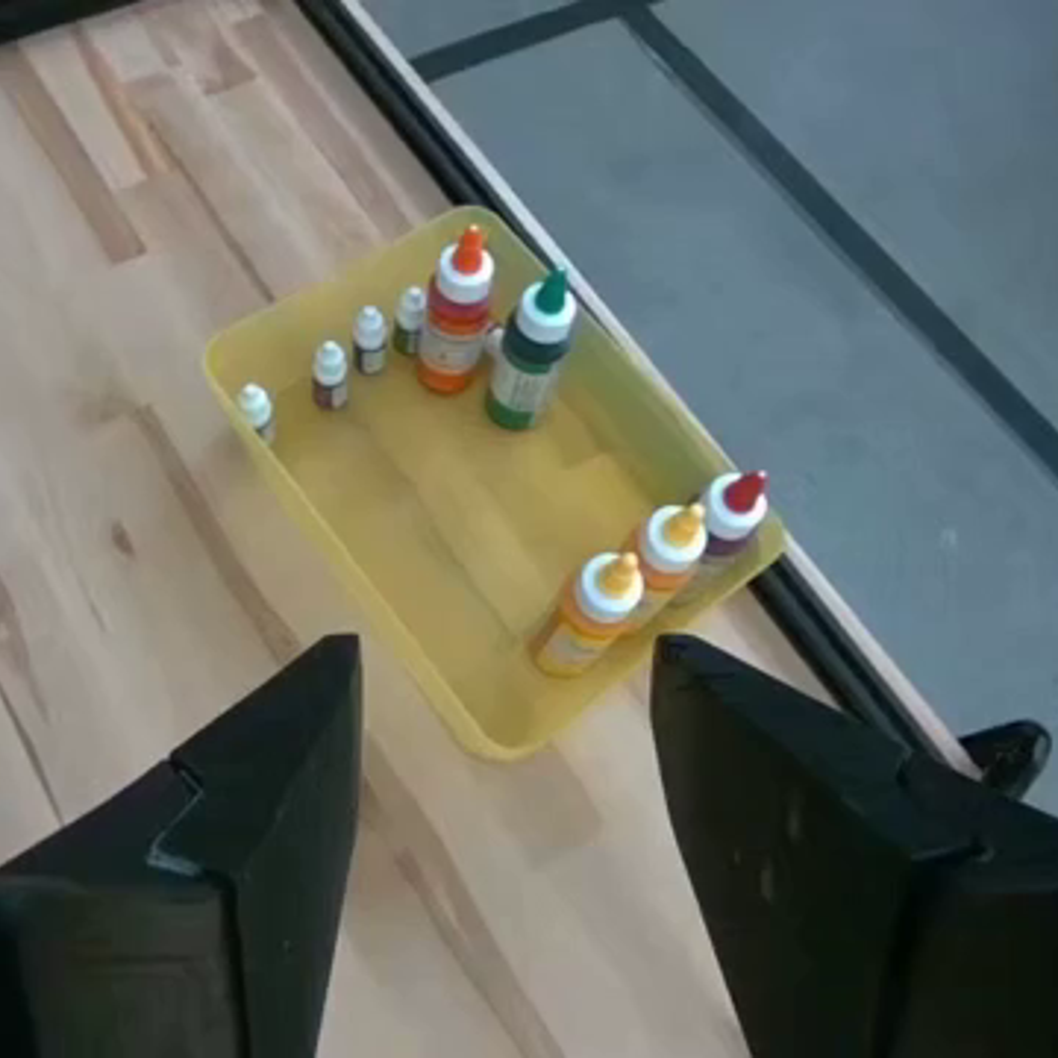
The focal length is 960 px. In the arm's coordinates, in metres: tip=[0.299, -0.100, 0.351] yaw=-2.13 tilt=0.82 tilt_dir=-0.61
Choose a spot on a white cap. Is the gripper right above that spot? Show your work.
White cap: pixel (333, 365)
Spot straight below the gripper: (415, 916)
Offset right in the picture ≈ -0.048 m
Offset up in the picture ≈ 0.267 m
Picture right, in the arm's axes = (cos(yaw), sin(yaw)) = (cos(-2.13), sin(-2.13)) = (-0.531, -0.848)
Picture up, in the arm's axes = (-sin(yaw), cos(yaw)) = (0.848, -0.531)
Move = offset right × picture right + offset up × picture up = -0.048 × (-0.531, -0.848) + 0.267 × (0.848, -0.531) = (0.252, -0.101) m
Target = tip + move = (0.299, -0.100) + (0.252, -0.101) = (0.551, -0.201) m
Distance to move = √(0.252² + (-0.101)²) = 0.271 m
Lined up (within 0.02 m)? 0.271 ≥ 0.02, so no
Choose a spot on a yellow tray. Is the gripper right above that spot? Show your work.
Yellow tray: pixel (456, 509)
Spot straight below the gripper: (415, 916)
Offset right in the picture ≈ 0.021 m
Offset up in the picture ≈ 0.206 m
Picture right, in the arm's axes = (cos(yaw), sin(yaw)) = (cos(-2.13), sin(-2.13)) = (-0.531, -0.848)
Picture up, in the arm's axes = (-sin(yaw), cos(yaw)) = (0.848, -0.531)
Move = offset right × picture right + offset up × picture up = 0.021 × (-0.531, -0.848) + 0.206 × (0.848, -0.531) = (0.164, -0.127) m
Target = tip + move = (0.299, -0.100) + (0.164, -0.127) = (0.463, -0.227) m
Distance to move = √(0.164² + (-0.127)²) = 0.207 m
Lined up (within 0.02 m)? 0.207 ≥ 0.02, so no
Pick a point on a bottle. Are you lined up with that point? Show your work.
Bottle: pixel (601, 601)
Spot straight below the gripper: (415, 916)
Offset right in the picture ≈ 0.074 m
Offset up in the picture ≈ 0.118 m
Picture right, in the arm's axes = (cos(yaw), sin(yaw)) = (cos(-2.13), sin(-2.13)) = (-0.531, -0.848)
Picture up, in the arm's axes = (-sin(yaw), cos(yaw)) = (0.848, -0.531)
Move = offset right × picture right + offset up × picture up = 0.074 × (-0.531, -0.848) + 0.118 × (0.848, -0.531) = (0.061, -0.125) m
Target = tip + move = (0.299, -0.100) + (0.061, -0.125) = (0.360, -0.225) m
Distance to move = √(0.061² + (-0.125)²) = 0.139 m
Lined up (within 0.02 m)? 0.139 ≥ 0.02, so no
